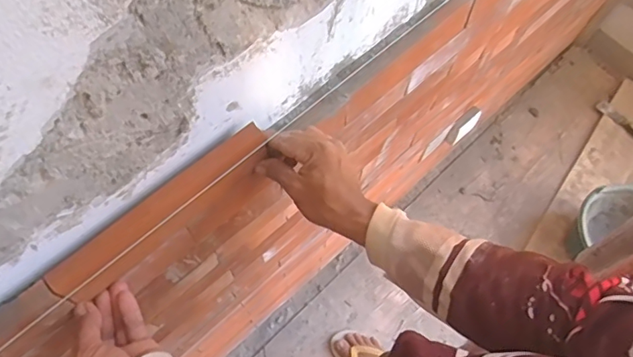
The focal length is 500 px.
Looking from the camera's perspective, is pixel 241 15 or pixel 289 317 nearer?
pixel 241 15

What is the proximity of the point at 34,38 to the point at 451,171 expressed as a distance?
1.411 m

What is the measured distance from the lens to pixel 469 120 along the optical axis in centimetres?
126.8

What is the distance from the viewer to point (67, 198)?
39.5cm

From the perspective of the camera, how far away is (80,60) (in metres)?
0.303

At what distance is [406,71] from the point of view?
2.167ft

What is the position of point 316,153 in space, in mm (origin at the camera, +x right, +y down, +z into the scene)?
(0, -25, 494)

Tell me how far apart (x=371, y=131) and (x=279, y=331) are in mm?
808

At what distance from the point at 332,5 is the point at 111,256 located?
31.3 cm

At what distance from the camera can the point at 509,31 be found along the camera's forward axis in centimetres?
92.5

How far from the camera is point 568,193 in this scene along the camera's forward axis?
1.534m

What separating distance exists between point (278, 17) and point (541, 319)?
0.338 meters

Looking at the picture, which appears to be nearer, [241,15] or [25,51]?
[25,51]

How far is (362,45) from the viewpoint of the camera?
583mm

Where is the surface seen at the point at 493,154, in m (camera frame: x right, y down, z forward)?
(0.564, -0.078, 1.587)

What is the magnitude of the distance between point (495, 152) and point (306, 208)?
1233 mm

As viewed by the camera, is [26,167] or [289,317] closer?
[26,167]

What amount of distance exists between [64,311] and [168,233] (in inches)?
4.55

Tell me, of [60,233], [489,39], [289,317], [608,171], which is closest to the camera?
[60,233]

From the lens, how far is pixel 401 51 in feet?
2.040

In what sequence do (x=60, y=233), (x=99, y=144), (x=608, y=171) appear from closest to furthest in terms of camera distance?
1. (x=99, y=144)
2. (x=60, y=233)
3. (x=608, y=171)

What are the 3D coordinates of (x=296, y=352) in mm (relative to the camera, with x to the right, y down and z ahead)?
(-53, 468, 1343)

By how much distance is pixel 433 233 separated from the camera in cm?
47.3
